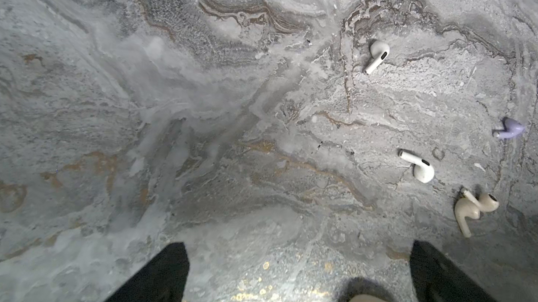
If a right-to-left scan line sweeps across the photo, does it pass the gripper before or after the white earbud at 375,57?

after

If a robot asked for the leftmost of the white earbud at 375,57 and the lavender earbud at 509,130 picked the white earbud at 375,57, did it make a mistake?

no

